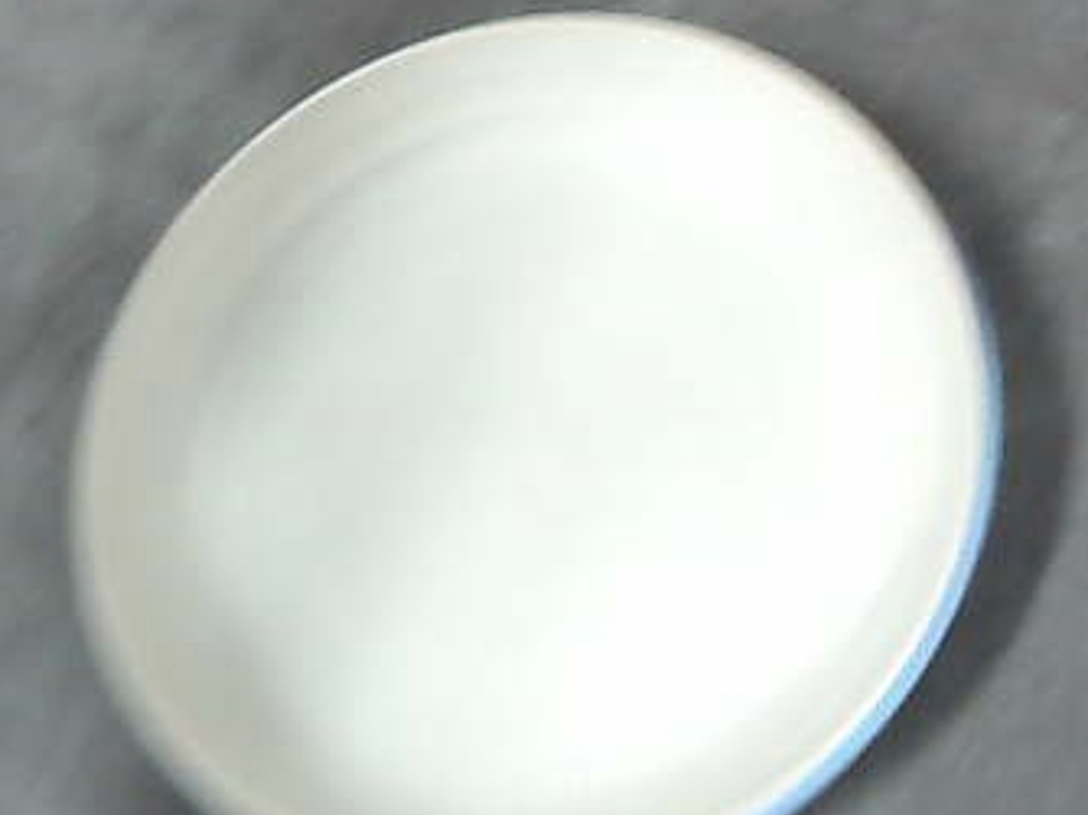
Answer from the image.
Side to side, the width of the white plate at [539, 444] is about 7.9 in.
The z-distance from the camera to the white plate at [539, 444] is 13.5 in.
